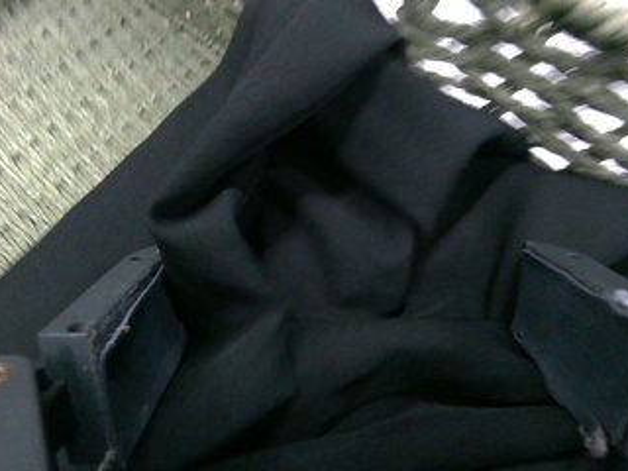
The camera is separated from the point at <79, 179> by two hundred two millimetres.
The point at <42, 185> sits two hundred one millimetres from the camera.
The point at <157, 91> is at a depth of two hundred eighteen millimetres.
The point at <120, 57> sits two hundred twenty-six millimetres from the camera.
